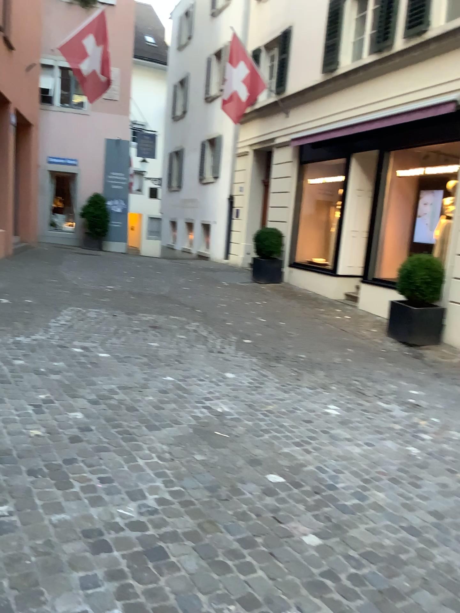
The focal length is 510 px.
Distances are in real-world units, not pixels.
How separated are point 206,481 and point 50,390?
4.91 feet

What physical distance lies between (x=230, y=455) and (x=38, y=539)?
1.32m

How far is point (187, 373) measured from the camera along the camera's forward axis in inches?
182

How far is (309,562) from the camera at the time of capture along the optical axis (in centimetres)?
214

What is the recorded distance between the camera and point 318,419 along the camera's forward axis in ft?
13.2

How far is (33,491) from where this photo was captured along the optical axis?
7.50 feet

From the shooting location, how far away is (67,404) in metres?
3.38

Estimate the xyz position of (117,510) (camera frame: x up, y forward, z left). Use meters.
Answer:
(-0.93, 2.25, 0.49)

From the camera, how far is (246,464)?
297 cm

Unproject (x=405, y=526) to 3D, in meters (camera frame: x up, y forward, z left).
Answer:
(-1.16, 2.59, -0.89)

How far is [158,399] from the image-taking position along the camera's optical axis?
3.80 m

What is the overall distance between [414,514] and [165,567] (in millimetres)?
1480

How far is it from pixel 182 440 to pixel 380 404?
2309 mm

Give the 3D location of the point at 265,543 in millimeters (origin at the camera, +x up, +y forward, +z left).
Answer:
(-1065, 2221, -161)

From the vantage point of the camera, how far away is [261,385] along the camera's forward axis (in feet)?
15.2

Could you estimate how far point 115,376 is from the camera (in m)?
4.20

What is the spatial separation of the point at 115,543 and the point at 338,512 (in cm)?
117
